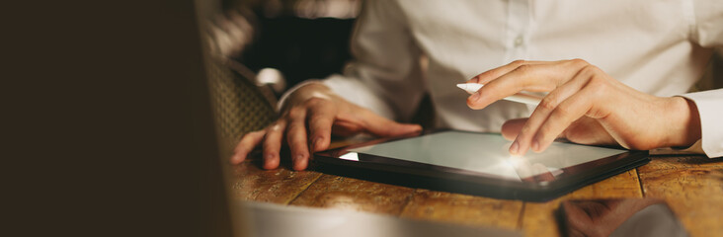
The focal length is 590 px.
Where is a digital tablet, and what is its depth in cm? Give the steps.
Pixel: (479, 163)
Edges: (313, 160), (645, 163)
Size in pixels = sqrt((645 - 313)**2 + (163 - 160)**2) = 332 px
True size ~ 25.7 cm
Depth = focal length * true size / size in pixels = 590 * 25.7 / 332 = 45.7 cm
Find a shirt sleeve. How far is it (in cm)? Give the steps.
Pixel: (709, 119)
Edges: (706, 91), (714, 156)
Size in pixels = sqrt((714 - 706)**2 + (156 - 91)**2) = 65 px
True size ~ 5.9 cm
Depth = focal length * true size / size in pixels = 590 * 5.9 / 65 = 53.6 cm
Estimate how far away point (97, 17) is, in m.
0.241
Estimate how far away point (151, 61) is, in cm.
24.1
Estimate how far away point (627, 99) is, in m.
0.517
